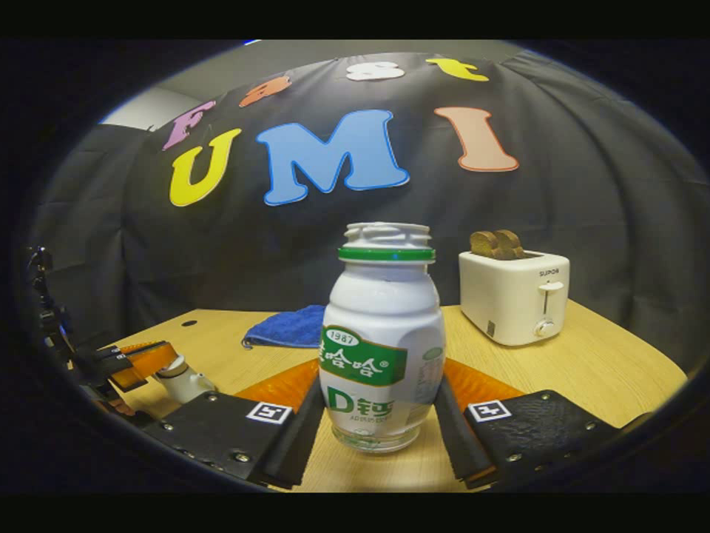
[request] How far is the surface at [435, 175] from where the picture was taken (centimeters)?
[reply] ~44.1 cm
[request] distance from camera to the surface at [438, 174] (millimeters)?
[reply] ~438 mm
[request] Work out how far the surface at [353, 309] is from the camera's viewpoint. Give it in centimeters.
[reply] ~8.7 cm
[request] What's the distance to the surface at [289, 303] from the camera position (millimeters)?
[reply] ~577 mm
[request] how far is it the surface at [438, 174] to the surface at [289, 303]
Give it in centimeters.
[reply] ~52.2 cm
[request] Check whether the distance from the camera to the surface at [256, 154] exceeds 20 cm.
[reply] yes
